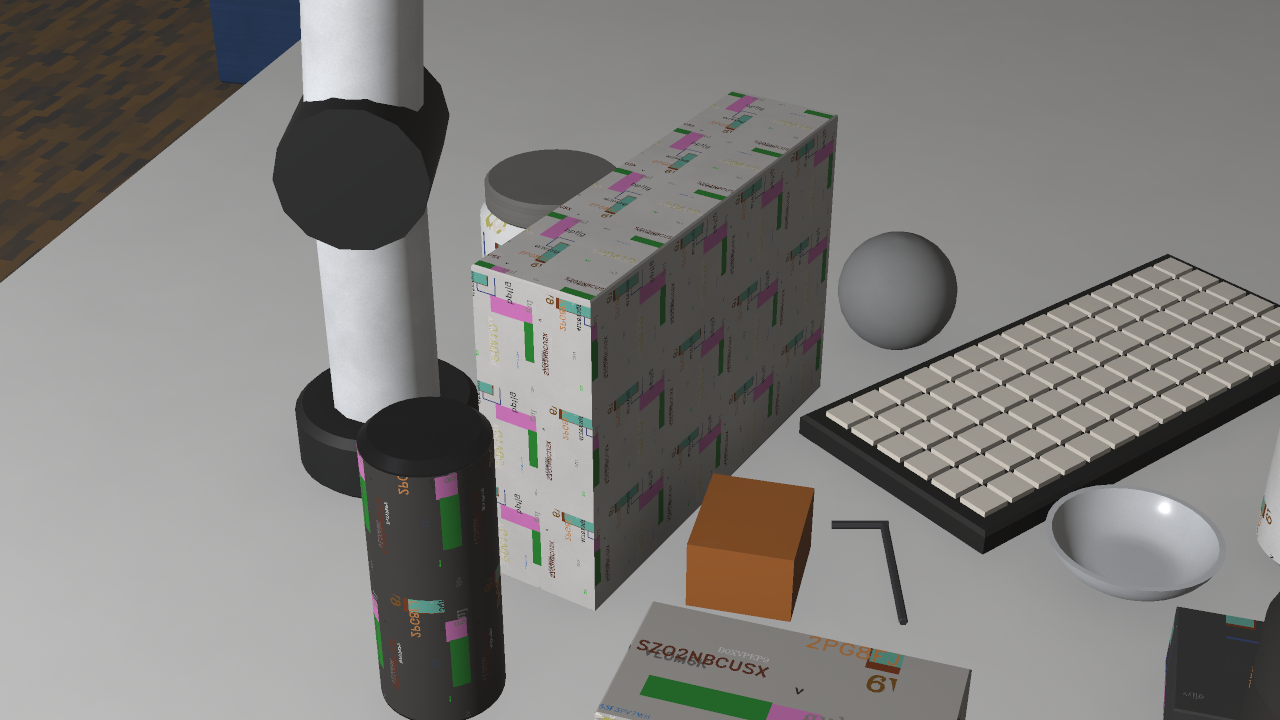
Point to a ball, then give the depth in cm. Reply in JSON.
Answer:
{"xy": [897, 290], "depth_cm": 93.8}

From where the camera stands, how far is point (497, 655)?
716mm

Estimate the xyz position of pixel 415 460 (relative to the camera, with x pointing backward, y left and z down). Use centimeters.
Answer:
(-65.0, 8.5, 3.8)

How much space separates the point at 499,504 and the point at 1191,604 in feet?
1.05

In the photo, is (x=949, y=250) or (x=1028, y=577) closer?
(x=1028, y=577)

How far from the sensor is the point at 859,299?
948 mm

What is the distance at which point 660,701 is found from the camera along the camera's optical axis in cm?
61.9

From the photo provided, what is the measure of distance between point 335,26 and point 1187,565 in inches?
18.07

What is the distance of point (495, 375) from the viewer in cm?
74.7

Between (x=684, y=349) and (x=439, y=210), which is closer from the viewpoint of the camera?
(x=684, y=349)

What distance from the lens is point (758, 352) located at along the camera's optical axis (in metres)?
0.86

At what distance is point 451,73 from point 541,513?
2.109 ft

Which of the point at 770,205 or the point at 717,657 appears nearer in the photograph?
the point at 717,657

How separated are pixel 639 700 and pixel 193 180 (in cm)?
67.5

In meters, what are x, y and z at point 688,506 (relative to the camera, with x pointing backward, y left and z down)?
(-0.838, -0.024, 0.071)

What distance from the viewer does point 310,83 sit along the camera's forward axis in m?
0.77

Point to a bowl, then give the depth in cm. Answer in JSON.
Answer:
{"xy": [1135, 542], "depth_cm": 82.0}

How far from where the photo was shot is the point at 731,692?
2.043ft

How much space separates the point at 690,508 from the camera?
84.1 cm
